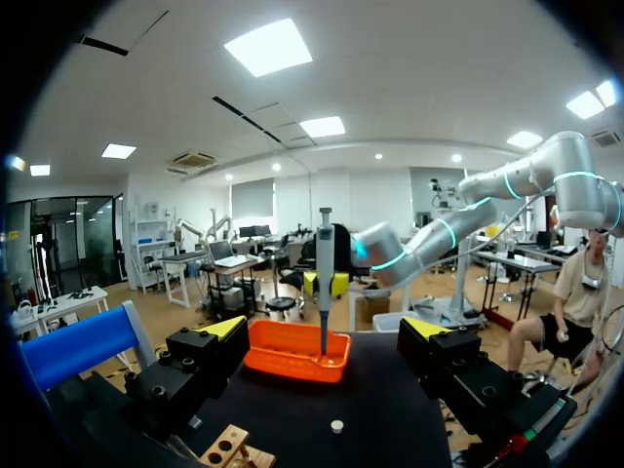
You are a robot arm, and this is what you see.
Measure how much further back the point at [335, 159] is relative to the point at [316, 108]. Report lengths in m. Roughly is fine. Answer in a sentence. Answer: The additional distance from the camera to the point at [335, 159], beyond the point at [316, 108], is 2.1m.
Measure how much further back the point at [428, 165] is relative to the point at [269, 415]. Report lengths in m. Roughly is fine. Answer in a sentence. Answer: The additional distance from the camera to the point at [428, 165], beyond the point at [269, 415], is 4.1m.
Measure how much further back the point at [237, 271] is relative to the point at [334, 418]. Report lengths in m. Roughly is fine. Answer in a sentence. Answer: The additional distance from the camera to the point at [237, 271], beyond the point at [334, 418], is 1.6m.
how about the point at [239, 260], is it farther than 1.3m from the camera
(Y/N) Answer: Y
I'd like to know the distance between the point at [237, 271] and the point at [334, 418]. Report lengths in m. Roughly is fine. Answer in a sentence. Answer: Measured in 3D, the distance from the point at [237, 271] to the point at [334, 418] is 1.8m.
